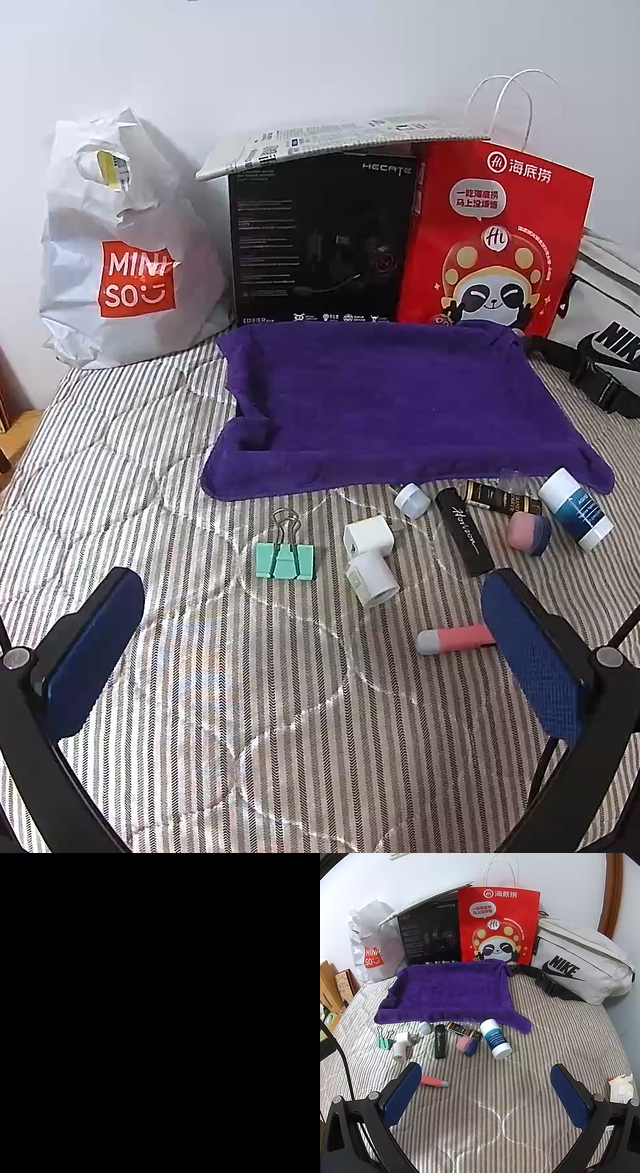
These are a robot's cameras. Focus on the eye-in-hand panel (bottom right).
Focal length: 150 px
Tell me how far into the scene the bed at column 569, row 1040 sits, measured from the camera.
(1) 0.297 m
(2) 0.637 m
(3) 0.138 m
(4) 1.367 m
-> 1
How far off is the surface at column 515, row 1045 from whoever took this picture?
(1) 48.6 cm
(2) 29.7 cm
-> 2
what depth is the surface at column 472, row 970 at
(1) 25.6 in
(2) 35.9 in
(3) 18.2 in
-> 3
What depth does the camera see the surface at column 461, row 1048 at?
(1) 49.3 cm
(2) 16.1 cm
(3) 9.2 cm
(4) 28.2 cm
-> 4
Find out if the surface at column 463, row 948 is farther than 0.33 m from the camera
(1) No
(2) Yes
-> 2
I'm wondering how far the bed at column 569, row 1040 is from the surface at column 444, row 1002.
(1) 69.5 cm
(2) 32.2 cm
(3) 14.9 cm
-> 2
